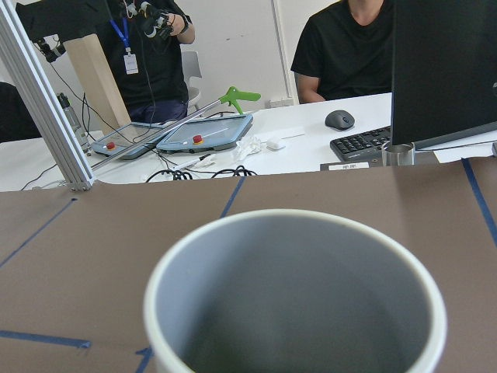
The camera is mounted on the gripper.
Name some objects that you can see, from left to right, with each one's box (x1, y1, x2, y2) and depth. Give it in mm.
aluminum profile post: [0, 0, 95, 191], 684 mm
blue tablet device: [91, 122, 165, 160], 1379 mm
white ID badge: [123, 54, 138, 75], 1676 mm
blue tablet device: [156, 114, 253, 153], 1198 mm
white chair: [182, 51, 202, 110], 1925 mm
green reacher grabber: [219, 86, 261, 114], 1315 mm
black computer mouse: [325, 110, 355, 131], 1086 mm
black keyboard: [330, 126, 391, 162], 922 mm
black computer monitor: [391, 0, 497, 148], 569 mm

